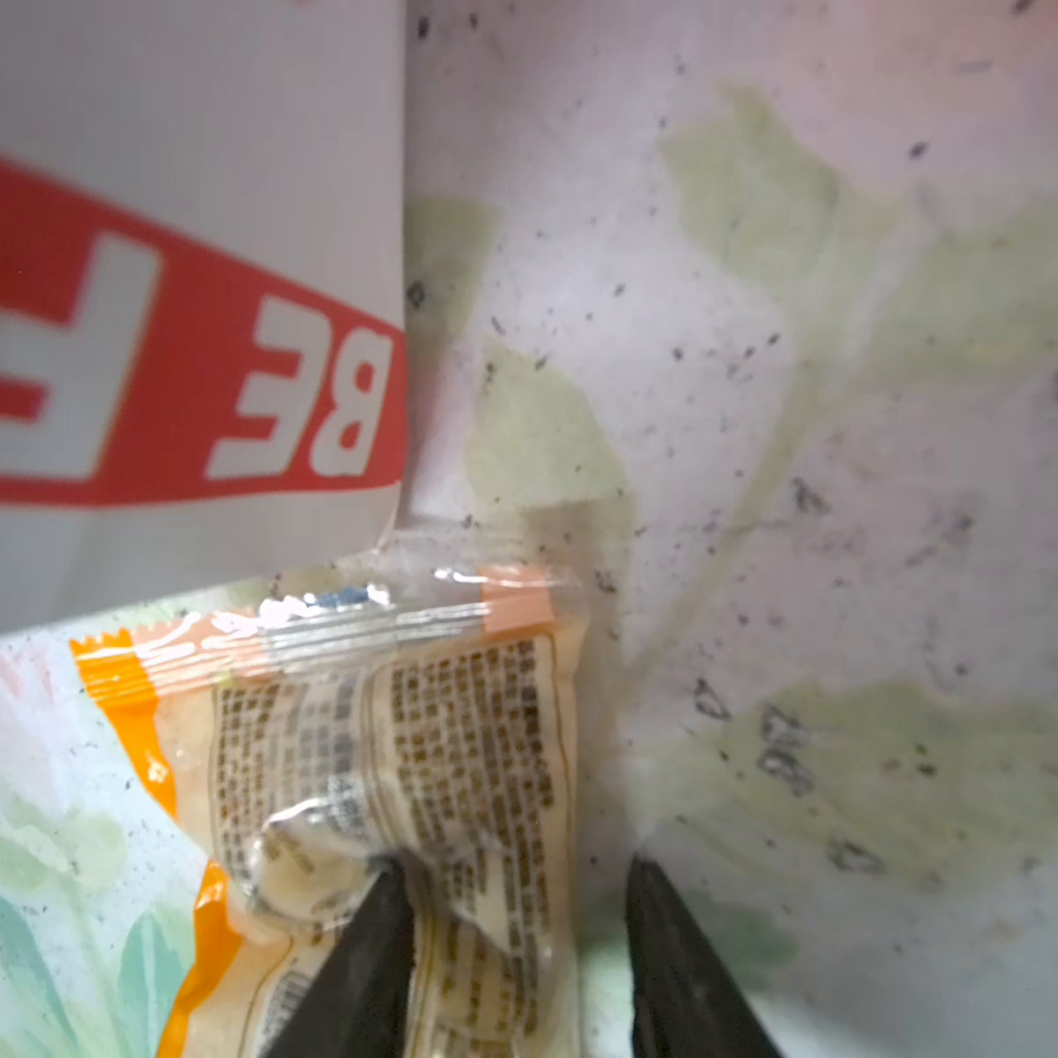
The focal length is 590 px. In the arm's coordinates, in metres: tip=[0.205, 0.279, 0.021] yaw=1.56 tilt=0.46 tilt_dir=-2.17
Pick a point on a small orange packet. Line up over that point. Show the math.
Small orange packet: pixel (422, 715)
Where the gripper would land: (512, 900)
Error right in the picture ≈ -0.011 m
Error up in the picture ≈ 0.030 m
Picture right, in the arm's axes = (cos(yaw), sin(yaw)) = (cos(1.56), sin(1.56)) = (0.011, 1.000)
Picture up, in the arm's axes = (-sin(yaw), cos(yaw)) = (-1.000, 0.011)
Move = error right × picture right + error up × picture up = -0.011 × (0.011, 1.000) + 0.030 × (-1.000, 0.011) = (-0.030, -0.011) m
Goal = tip + move = (0.205, 0.279) + (-0.030, -0.011) = (0.175, 0.268) m
Distance to move = √((-0.030)² + (-0.011)²) = 0.032 m
Lined up before the move (within 0.02 m)? 0.032 ≥ 0.02, so no
